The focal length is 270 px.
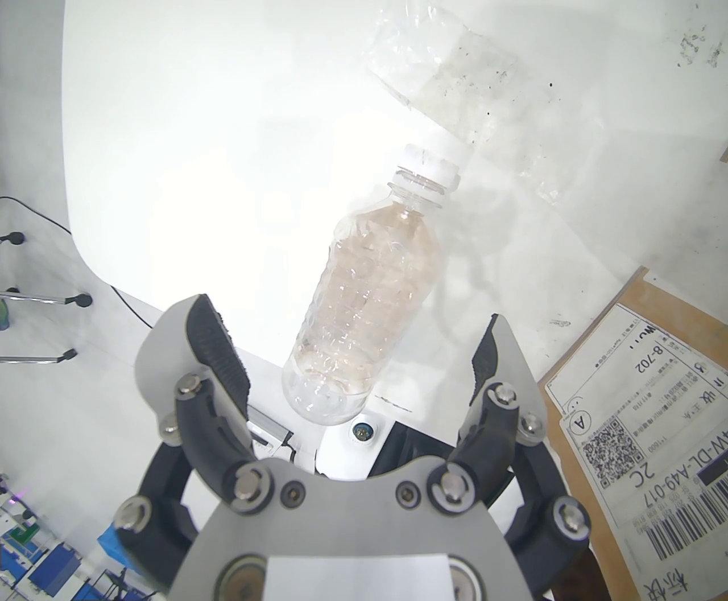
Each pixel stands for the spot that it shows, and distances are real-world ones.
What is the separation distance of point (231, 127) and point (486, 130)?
16.5cm

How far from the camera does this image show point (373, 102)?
157mm

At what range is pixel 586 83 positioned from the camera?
0.130 m

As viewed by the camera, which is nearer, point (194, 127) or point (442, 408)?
point (194, 127)

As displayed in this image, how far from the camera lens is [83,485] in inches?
68.97

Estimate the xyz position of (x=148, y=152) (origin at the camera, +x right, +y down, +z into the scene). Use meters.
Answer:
(-0.162, -0.118, 0.203)

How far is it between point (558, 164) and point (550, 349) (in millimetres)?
125

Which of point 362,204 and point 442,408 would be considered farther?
point 442,408

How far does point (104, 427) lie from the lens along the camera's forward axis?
1.505 metres

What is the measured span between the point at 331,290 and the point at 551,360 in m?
0.171

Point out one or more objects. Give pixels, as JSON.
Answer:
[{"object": "clear plastic bottle", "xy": [370, 284]}]

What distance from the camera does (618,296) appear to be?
17.0 centimetres

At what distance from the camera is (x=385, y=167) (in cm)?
17.0

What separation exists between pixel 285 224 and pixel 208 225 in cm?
7.0

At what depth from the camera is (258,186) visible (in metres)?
0.195

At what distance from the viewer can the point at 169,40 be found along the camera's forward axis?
166mm

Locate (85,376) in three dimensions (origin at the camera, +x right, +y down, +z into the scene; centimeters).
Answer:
(-147.5, 40.3, 139.6)

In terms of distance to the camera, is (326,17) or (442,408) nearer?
(326,17)
